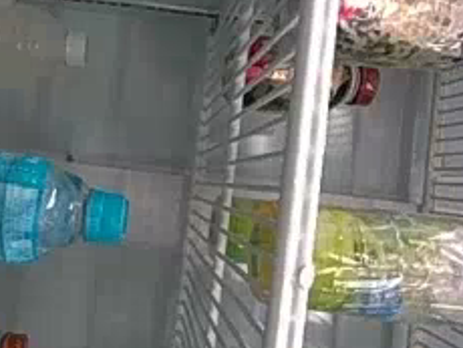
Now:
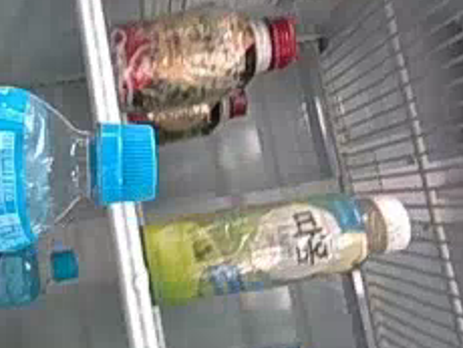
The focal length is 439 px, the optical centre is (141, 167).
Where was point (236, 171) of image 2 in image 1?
hidden
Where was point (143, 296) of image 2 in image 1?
[303, 296]
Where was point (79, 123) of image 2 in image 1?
[153, 61]
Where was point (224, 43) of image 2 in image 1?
out of view
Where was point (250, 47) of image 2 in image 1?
out of view
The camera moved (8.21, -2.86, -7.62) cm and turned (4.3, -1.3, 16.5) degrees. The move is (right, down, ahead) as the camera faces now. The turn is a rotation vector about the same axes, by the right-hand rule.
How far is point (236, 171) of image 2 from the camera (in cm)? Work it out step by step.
Match in image 1: hidden, so can't triangulate
Depth: about 61.6 cm
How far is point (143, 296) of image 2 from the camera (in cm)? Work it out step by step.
Match in image 1: (303, 296)
Lens distortion: small
Corrected for the turn = (303, 296) rotated by (-4.3, 1.3, -16.5) degrees = (354, 279)
Disparity in x = 354 - 143 = 211 px
Pixels from centre = 354 - 141 = 213 px
Depth = (focal length * move right - pixels from centre * move ahead) / disparity = (439 * 8.21 - 213 * (-7.62)) / 211 = (3604.19 - (-1623.06)) / 211 = 5227.25 / 211 = 24.8 cm
